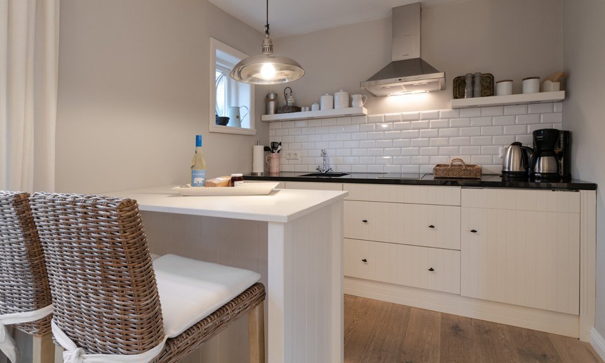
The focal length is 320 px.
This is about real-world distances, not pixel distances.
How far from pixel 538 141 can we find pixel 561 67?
2.25 ft

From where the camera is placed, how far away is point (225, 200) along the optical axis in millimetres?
1434

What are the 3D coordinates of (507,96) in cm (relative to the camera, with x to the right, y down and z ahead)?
(154, -64, 244)

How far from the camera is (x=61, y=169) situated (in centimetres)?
173

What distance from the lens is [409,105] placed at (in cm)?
295

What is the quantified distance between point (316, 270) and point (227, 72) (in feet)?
8.24

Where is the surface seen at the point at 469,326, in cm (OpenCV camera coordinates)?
(109, 95, 212)

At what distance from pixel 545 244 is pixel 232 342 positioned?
1929 mm

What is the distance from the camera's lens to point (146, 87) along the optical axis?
2.18m

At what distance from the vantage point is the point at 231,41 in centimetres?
299

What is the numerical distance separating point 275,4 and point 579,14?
86.1 inches

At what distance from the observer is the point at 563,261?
1.96 m

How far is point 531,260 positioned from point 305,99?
7.84 ft

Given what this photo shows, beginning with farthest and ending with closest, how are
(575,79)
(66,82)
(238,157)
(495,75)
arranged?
(238,157) → (495,75) → (575,79) → (66,82)

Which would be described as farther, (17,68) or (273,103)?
(273,103)

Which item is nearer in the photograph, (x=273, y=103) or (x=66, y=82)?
(x=66, y=82)

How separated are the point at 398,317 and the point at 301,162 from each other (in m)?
1.79

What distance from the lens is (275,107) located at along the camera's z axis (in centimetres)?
346

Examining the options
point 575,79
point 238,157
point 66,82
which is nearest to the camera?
point 66,82

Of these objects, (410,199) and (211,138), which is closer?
(410,199)

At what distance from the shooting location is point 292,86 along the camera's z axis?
3.47m

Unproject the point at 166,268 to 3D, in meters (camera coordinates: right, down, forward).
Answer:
(-0.51, 0.33, 1.21)

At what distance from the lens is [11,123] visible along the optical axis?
4.71 feet
